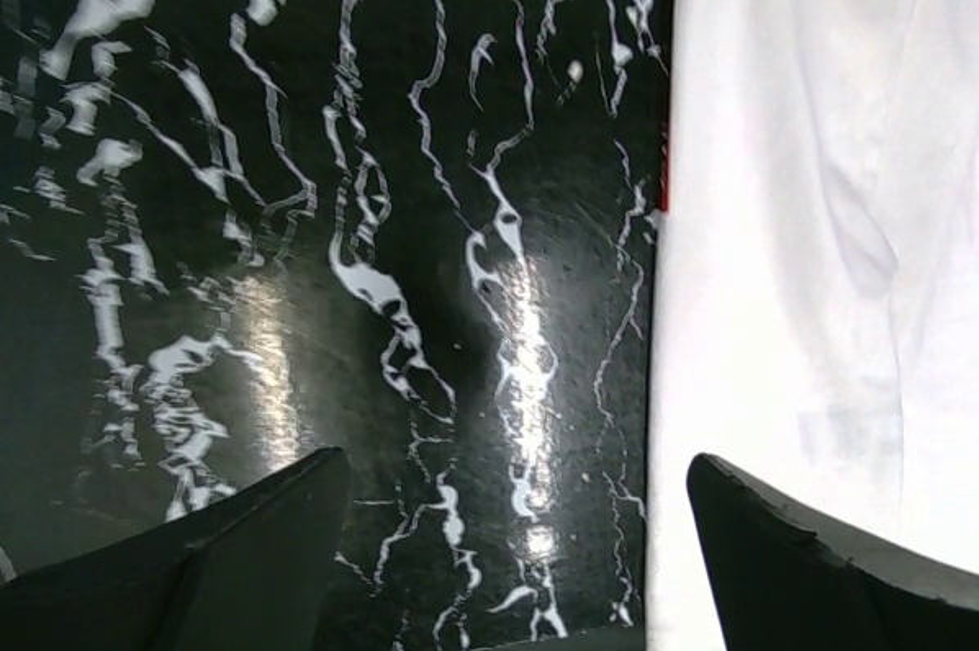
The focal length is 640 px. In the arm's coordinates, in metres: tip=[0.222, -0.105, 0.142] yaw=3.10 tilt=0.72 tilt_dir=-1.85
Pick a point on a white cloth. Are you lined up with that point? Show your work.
White cloth: at (853, 306)
Where the gripper would land if lowered straight down: (458, 379)
Gap right in the picture ≈ 0.184 m
Gap up in the picture ≈ 0.033 m
Picture right, in the arm's axes = (cos(yaw), sin(yaw)) = (cos(3.10), sin(3.10)) = (-0.999, 0.042)
Picture up, in the arm's axes = (-sin(yaw), cos(yaw)) = (-0.042, -0.999)
Move = gap right × picture right + gap up × picture up = 0.184 × (-0.999, 0.042) + 0.033 × (-0.042, -0.999) = (-0.185, -0.025) m
Goal = tip + move = (0.222, -0.105) + (-0.185, -0.025) = (0.037, -0.130) m
Distance to move = √((-0.185)² + (-0.025)²) = 0.187 m
Lined up (within 0.02 m)? 0.187 ≥ 0.02, so no
